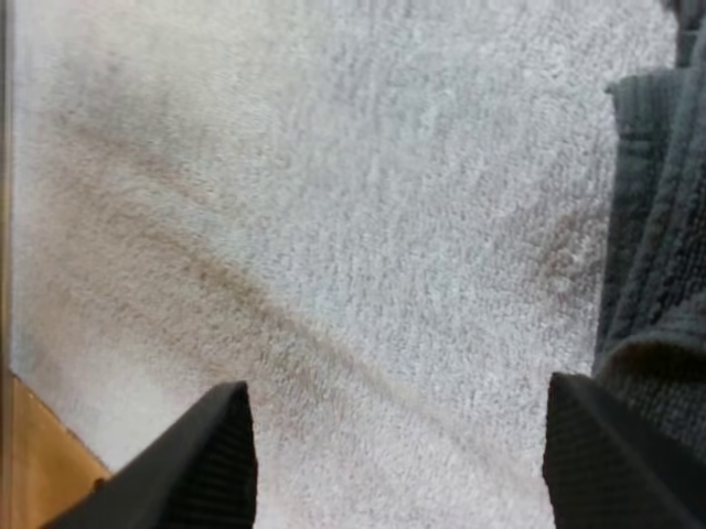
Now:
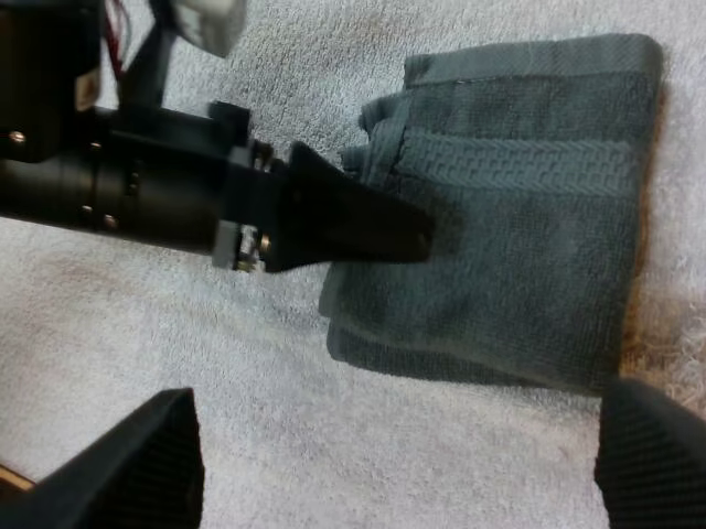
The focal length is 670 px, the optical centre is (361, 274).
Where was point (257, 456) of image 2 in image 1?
out of view
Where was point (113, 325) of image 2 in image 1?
[195, 336]
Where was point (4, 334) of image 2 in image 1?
[75, 313]
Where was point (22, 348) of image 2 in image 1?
[95, 337]
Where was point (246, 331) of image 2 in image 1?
[383, 400]
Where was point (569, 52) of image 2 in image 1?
out of view
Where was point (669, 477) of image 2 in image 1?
on the gripper
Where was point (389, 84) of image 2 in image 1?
out of view
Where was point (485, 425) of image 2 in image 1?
out of view
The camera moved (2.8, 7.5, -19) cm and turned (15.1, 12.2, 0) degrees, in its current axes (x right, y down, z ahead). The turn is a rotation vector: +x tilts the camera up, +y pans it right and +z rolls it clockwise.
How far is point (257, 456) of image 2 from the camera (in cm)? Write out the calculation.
Match in image 1: out of view, so can't triangulate
Depth ≈ 40.2 cm
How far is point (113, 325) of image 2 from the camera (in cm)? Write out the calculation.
Match in image 1: (195, 336)
Lens distortion: small
Corrected for the turn = (195, 336) rotated by (-15.1, -12.2, 0) degrees = (15, 537)
Disparity in y = 537 - 325 = 212 px
Pixels from centre = 537 - 274 = 263 px
Depth = (focal length × move down - pixels from centre × move ahead) / disparity = (670 × 7.5 - 263 × (-19)) / 212 = (5025 - (-4997)) / 212 = 10022 / 212 = 47.3 cm
